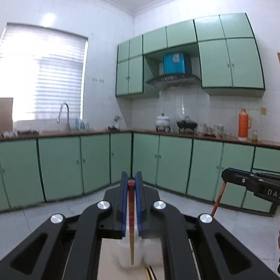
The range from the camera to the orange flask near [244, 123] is 1.36 m.
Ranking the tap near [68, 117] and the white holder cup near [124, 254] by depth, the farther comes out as the tap.
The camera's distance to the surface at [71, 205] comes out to 1.42 m.
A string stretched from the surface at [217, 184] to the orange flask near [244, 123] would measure 0.73 m.
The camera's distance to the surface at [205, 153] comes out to 1.56 m.
